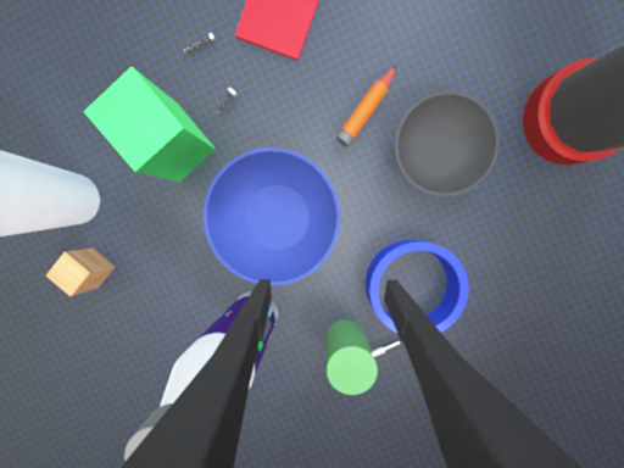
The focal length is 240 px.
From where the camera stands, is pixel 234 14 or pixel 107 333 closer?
pixel 234 14

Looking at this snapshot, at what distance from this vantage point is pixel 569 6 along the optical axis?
23.1 centimetres

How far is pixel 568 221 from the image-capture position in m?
0.244

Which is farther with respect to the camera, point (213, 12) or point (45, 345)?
point (45, 345)

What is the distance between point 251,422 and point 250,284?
0.154 m

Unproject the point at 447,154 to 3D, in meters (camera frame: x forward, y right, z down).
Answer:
(0.239, 0.133, -0.078)

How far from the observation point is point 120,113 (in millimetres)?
189

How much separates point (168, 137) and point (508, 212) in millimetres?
318

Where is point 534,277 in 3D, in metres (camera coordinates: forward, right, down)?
(0.249, 0.227, 0.044)

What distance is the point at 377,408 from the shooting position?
10.38 inches

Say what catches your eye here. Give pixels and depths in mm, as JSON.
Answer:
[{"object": "bowl", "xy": [272, 216], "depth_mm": 248}, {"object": "bolt", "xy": [227, 100], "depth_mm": 239}, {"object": "plug", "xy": [382, 349], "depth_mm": 252}, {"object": "block", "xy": [149, 128], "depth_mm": 189}, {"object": "cylinder", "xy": [349, 358], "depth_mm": 206}, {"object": "marker", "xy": [365, 109], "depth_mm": 227}]

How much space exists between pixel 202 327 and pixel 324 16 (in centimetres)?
33.8

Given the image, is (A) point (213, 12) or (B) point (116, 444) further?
(B) point (116, 444)

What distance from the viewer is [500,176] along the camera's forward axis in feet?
0.798

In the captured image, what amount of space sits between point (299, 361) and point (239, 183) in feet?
0.640

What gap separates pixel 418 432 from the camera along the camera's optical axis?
264mm

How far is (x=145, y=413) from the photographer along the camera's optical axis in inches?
10.68

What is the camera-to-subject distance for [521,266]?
24.9 cm
